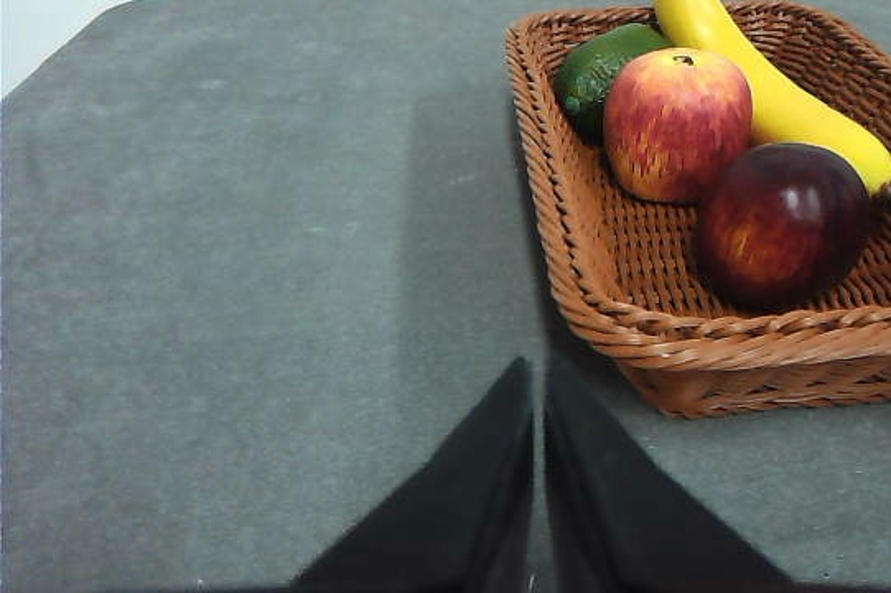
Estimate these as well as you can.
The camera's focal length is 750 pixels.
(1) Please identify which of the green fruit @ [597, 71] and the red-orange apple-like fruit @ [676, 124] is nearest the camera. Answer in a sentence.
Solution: That would be the red-orange apple-like fruit.
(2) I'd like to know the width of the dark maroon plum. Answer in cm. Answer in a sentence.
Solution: I'd put it at 5.7 centimetres.
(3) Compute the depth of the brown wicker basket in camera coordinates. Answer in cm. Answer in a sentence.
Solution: The depth is 21.5 centimetres.
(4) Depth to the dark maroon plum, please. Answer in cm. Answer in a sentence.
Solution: It's roughly 27.2 centimetres from the lens.
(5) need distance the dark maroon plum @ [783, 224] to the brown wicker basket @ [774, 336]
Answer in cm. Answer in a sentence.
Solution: The distance is about 6.8 centimetres.
